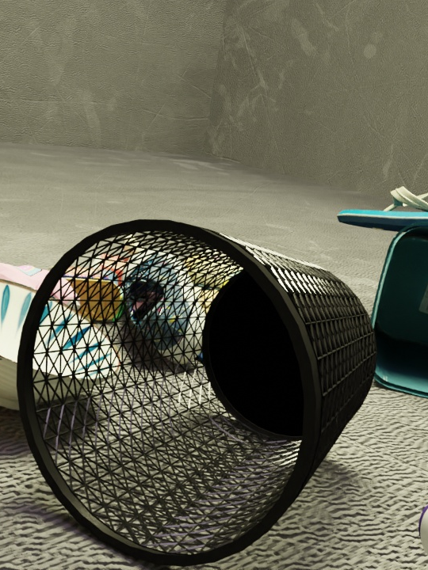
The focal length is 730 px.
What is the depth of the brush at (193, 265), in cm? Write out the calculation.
Edges: (125, 236), (213, 298)
Actual span across the line of sight ≈ 14.9 cm
Span in pixels = sqrt((213 - 125)^2 + (298 - 236)^2) = 108 px
Distance = focal length * actual span / span in pixels = 730 * 14.9 / 108 = 100.7 cm
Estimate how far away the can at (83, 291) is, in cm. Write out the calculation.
Edges: (52, 294), (122, 294)
Actual span across the line of sight ≈ 8.9 cm
Span in pixels = 122 - 52 = 70 px
Distance = focal length * actual span / span in pixels = 730 * 8.9 / 70 = 92.8 cm
